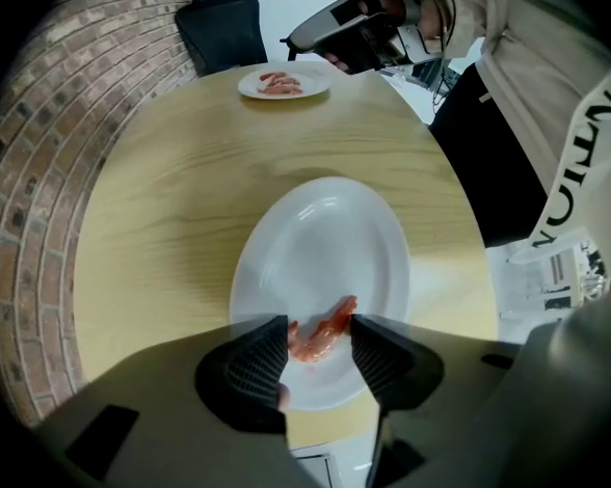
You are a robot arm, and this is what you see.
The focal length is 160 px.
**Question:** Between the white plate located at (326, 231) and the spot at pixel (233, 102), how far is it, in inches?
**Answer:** 9.8 inches

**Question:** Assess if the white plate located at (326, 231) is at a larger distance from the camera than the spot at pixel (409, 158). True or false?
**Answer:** false

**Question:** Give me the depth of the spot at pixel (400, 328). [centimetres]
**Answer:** 6.6 centimetres

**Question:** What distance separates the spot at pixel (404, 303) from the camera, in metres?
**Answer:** 0.106 metres

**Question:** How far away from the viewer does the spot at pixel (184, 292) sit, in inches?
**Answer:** 4.5 inches

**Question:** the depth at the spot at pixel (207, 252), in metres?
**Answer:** 0.122 metres

